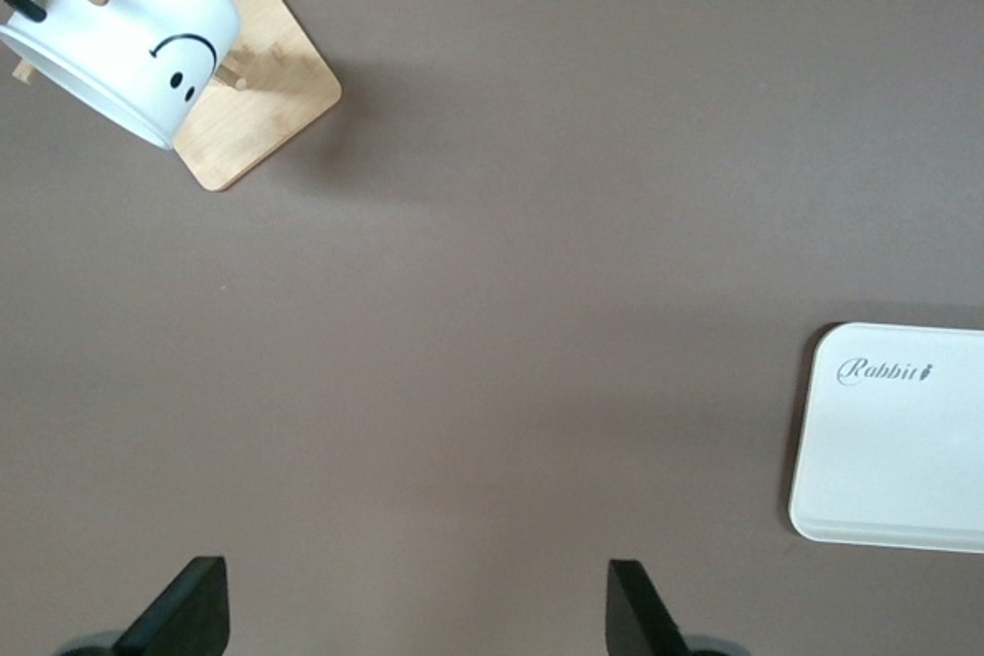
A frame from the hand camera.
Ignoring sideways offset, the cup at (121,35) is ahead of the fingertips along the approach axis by seventeen centimetres.
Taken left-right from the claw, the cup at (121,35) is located sixteen centimetres left.
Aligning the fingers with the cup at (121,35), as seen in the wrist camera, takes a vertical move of twenty centimetres up.
